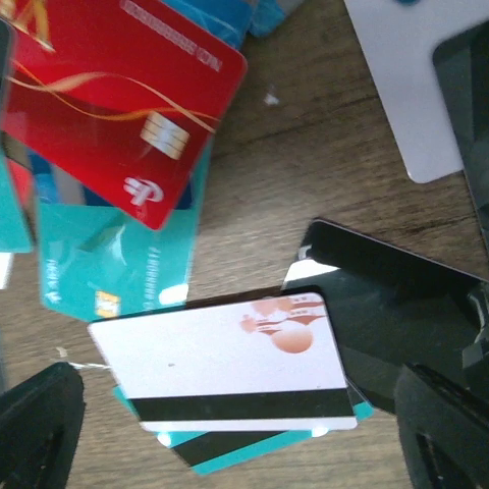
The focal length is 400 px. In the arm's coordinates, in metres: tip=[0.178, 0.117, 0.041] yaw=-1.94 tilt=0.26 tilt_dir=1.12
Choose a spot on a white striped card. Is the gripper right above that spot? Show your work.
White striped card: pixel (215, 351)
Where the gripper would land: (266, 314)
Gap right in the image ≈ -0.017 m
Gap up in the image ≈ -0.019 m
Image right, in the arm's axes = (cos(yaw), sin(yaw)) = (cos(-1.94), sin(-1.94)) = (-0.361, -0.933)
Image up, in the arm's axes = (-sin(yaw), cos(yaw)) = (0.933, -0.361)
Move = gap right × image right + gap up × image up = -0.017 × (-0.361, -0.933) + (-0.019) × (0.933, -0.361) = (-0.012, 0.023) m
Target = tip + move = (0.178, 0.117) + (-0.012, 0.023) = (0.166, 0.140) m
Distance to move = √((-0.012)² + 0.023²) = 0.026 m
Lined up (within 0.02 m)? 0.026 ≥ 0.02, so no
